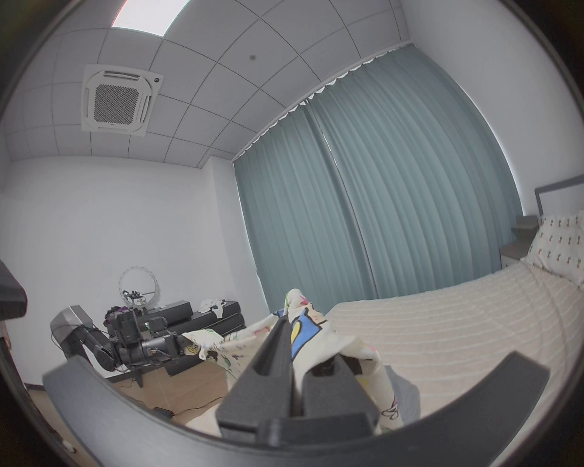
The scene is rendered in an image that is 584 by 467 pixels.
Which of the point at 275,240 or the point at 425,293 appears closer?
the point at 425,293

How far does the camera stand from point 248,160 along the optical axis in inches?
95.63

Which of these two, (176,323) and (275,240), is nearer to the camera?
(176,323)

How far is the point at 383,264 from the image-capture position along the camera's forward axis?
4.513 ft

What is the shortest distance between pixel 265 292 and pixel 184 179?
2.313 metres

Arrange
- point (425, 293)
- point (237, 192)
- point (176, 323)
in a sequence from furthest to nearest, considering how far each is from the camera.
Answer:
1. point (237, 192)
2. point (176, 323)
3. point (425, 293)

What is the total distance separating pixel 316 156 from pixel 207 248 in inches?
80.35

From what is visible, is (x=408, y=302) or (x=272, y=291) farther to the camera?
(x=272, y=291)

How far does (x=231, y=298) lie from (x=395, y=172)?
2551mm

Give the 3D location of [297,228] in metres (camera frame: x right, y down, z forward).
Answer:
(0.077, -0.065, 1.939)

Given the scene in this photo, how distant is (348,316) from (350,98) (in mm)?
2228

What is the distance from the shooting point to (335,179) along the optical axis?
5.288ft

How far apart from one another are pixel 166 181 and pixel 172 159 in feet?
1.285

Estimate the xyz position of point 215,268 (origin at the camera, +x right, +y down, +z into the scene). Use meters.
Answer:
(-1.181, 0.541, 2.280)

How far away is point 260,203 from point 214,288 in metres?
1.450

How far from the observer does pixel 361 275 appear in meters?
1.497

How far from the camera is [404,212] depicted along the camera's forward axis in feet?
4.068

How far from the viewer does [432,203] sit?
1084 mm

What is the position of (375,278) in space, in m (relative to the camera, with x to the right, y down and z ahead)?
(0.831, 0.441, 1.420)

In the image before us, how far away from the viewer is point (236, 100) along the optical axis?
1.515m

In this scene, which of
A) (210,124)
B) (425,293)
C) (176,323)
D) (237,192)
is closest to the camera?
(425,293)

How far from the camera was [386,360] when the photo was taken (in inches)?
20.26

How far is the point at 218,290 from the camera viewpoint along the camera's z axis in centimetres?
218.9
